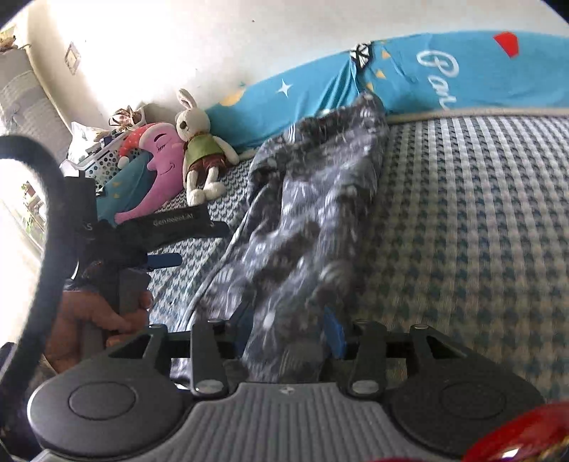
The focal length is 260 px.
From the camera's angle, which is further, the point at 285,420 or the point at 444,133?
the point at 444,133

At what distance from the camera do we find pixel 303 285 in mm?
223

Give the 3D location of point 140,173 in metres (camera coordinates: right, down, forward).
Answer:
(-0.461, -0.229, 0.728)

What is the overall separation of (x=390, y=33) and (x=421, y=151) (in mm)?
334

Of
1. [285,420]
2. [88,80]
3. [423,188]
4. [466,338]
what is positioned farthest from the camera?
[88,80]

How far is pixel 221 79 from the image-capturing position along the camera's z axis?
66.9 cm

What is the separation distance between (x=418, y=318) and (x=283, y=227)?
17.9 centimetres

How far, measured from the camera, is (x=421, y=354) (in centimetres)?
6.7

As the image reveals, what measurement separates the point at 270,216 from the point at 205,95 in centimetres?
64.5

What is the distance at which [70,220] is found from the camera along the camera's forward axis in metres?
0.157

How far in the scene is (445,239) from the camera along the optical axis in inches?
9.37

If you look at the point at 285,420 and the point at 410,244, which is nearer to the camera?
the point at 285,420

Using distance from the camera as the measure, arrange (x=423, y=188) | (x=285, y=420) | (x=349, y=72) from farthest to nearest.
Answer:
1. (x=349, y=72)
2. (x=423, y=188)
3. (x=285, y=420)

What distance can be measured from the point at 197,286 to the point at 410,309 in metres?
0.278

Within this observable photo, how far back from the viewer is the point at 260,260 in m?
0.282

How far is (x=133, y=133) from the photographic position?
2.441 ft

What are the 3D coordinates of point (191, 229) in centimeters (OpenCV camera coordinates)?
(-7.8, -1.4, 21.0)

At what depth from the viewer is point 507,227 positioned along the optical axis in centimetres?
20.4

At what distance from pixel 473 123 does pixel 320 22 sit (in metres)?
0.417

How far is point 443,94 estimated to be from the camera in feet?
1.270

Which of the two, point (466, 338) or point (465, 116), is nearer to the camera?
point (466, 338)

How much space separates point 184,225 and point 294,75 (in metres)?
0.514

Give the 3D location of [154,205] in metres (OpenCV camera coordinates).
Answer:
(-0.379, -0.116, 0.692)
